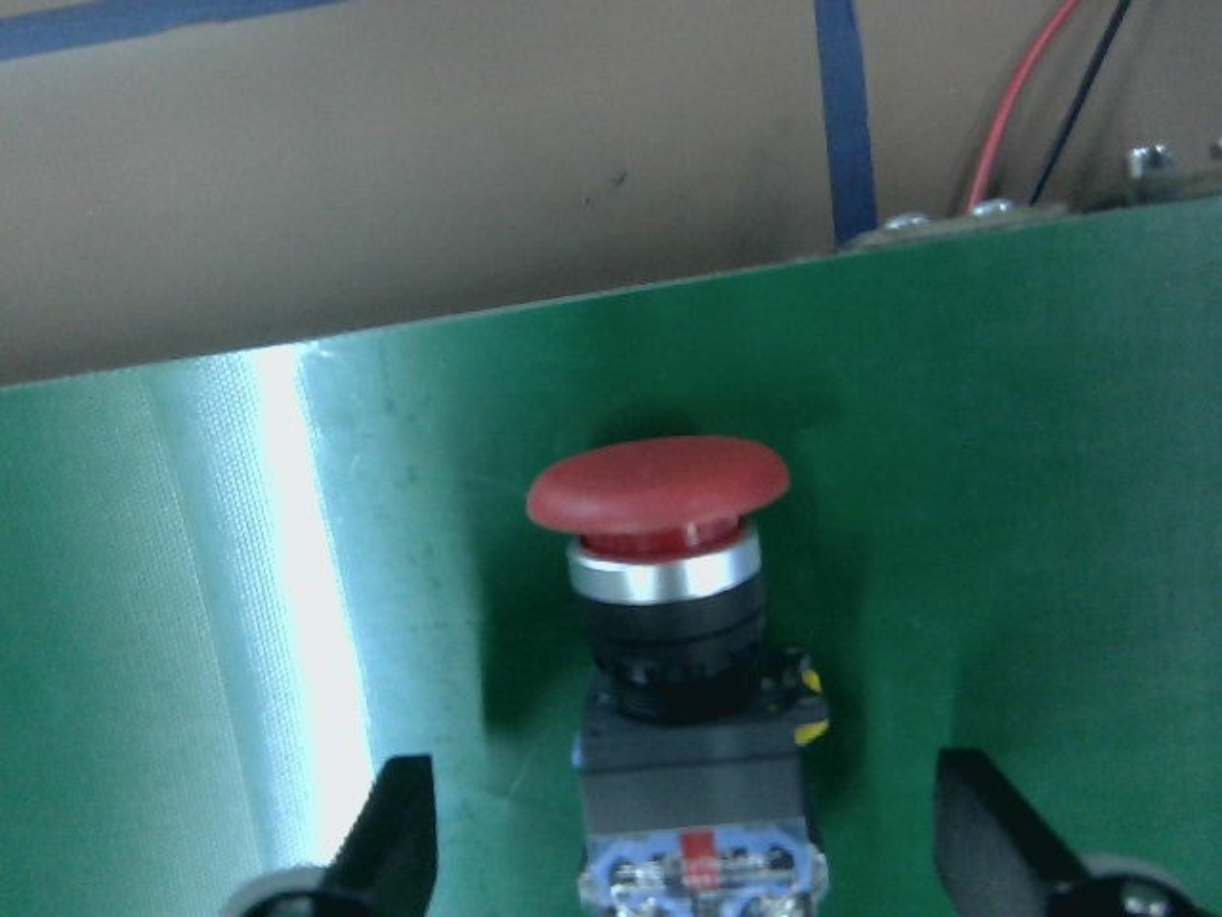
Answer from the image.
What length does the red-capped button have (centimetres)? 4.2
